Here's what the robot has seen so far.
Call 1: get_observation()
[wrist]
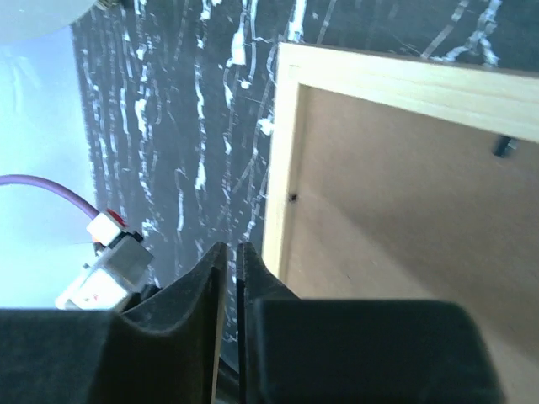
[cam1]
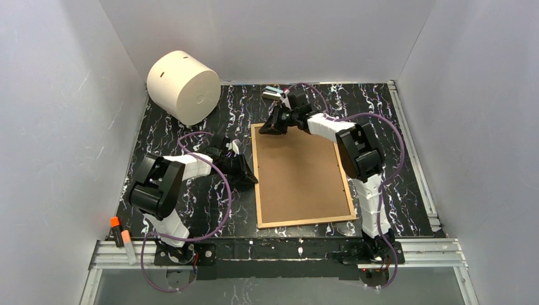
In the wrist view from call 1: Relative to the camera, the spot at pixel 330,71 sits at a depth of 14.5 centimeters.
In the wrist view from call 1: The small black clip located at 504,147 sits 11.0 centimeters from the camera.
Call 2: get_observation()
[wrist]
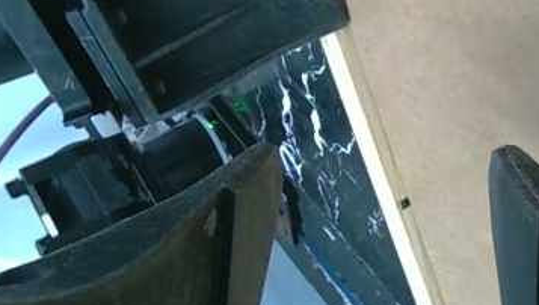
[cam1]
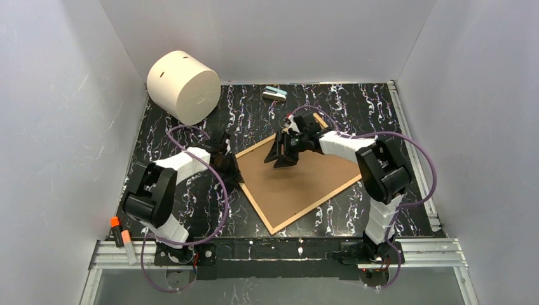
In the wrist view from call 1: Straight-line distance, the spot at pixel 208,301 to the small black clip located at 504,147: 9.6 centimeters.
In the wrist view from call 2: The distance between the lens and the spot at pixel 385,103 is 26.4 centimeters.
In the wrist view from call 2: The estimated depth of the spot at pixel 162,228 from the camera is 10.0 centimeters.
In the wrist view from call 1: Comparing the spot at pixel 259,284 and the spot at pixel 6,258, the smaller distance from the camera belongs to the spot at pixel 259,284.
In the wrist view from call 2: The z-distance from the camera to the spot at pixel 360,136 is 28.5 centimeters.
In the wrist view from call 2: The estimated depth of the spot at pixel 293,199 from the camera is 48.2 centimeters.
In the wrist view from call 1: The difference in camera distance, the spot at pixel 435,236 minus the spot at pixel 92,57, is -31.7 centimeters.
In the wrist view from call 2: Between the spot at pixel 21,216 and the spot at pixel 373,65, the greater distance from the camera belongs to the spot at pixel 21,216.
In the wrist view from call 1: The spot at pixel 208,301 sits 9.3 centimeters from the camera.
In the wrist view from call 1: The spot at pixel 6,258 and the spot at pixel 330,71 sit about 70.3 centimeters from each other.
